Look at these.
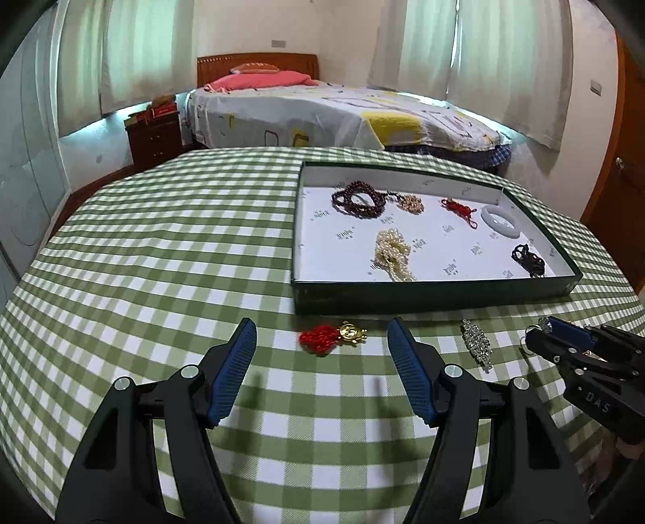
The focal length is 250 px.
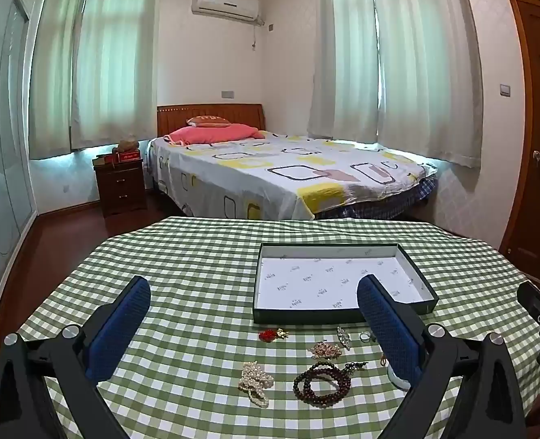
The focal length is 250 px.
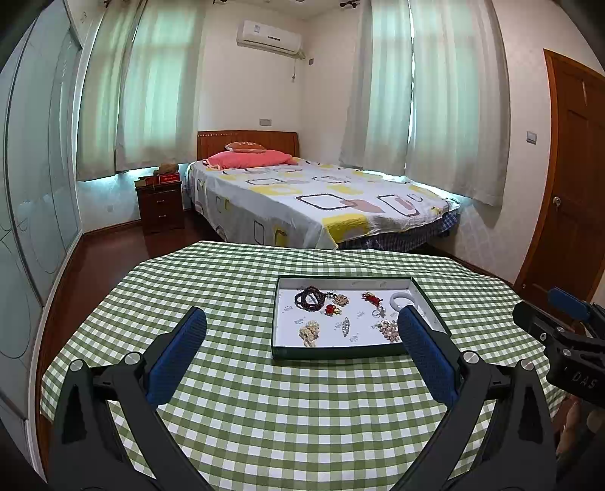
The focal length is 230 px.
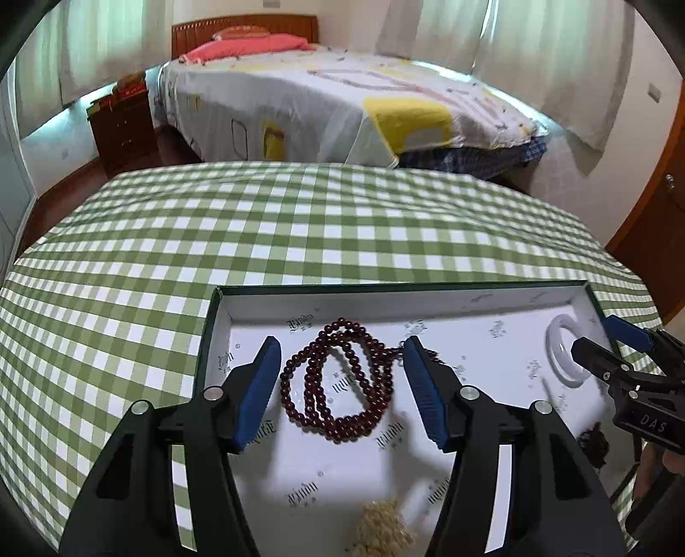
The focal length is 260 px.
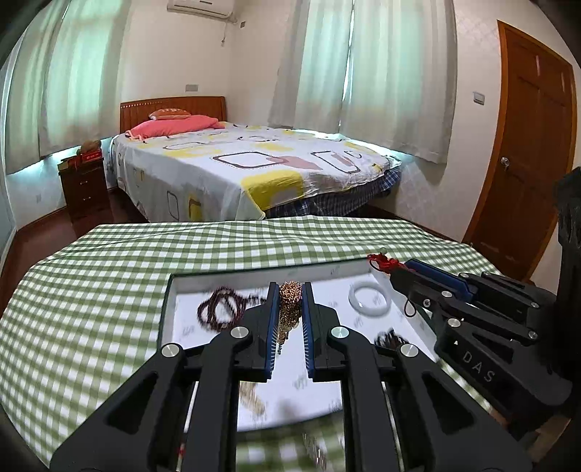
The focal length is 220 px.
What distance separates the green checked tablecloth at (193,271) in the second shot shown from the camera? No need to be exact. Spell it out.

Forty-nine centimetres

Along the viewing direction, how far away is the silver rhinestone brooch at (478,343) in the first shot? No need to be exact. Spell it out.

Fifteen centimetres

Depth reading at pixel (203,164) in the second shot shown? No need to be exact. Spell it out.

One hundred twenty-nine centimetres

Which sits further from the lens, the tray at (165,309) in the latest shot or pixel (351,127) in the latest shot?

Pixel (351,127) in the latest shot

